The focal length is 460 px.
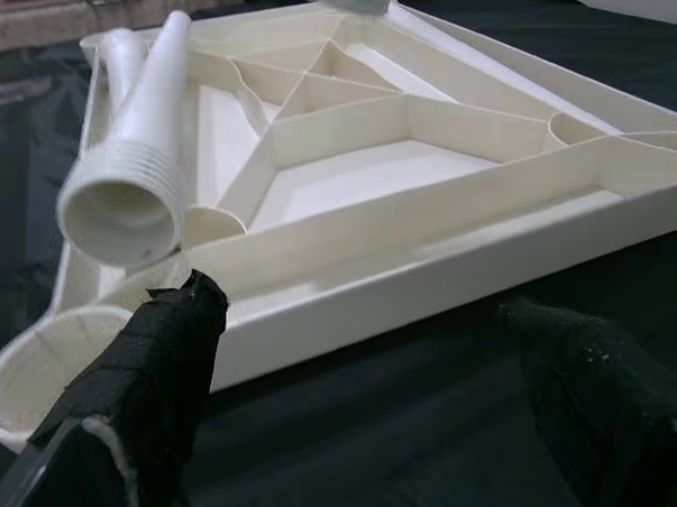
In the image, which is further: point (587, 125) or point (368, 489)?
point (587, 125)

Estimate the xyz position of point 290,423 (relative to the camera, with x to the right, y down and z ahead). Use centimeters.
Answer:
(-1.8, 6.5, 17.4)

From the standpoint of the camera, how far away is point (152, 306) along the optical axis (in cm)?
8.3

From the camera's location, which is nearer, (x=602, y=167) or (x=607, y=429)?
(x=607, y=429)

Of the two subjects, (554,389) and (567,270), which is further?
(567,270)

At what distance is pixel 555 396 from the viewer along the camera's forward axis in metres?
0.082

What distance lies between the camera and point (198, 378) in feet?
0.276

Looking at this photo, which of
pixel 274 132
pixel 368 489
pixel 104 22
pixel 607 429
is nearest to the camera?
pixel 607 429

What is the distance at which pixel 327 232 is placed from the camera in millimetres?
206

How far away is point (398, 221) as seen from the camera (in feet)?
0.703

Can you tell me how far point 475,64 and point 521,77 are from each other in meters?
0.035

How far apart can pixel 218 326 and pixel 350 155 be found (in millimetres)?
215

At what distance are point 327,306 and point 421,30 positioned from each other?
317mm

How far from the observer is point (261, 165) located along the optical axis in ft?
0.871

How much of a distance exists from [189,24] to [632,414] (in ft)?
1.555

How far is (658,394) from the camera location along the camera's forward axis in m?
0.062

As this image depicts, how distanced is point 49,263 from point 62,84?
0.330 metres

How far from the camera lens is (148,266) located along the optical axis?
0.192 meters

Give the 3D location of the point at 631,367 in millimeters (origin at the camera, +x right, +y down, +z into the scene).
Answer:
(43, 17, 67)

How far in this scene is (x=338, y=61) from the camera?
37.6 cm

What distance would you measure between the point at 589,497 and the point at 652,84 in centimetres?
38.8

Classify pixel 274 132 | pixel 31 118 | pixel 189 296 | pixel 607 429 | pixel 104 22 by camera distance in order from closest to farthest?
pixel 607 429
pixel 189 296
pixel 274 132
pixel 31 118
pixel 104 22

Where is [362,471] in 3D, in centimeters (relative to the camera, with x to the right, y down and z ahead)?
(0.8, 7.6, 15.9)
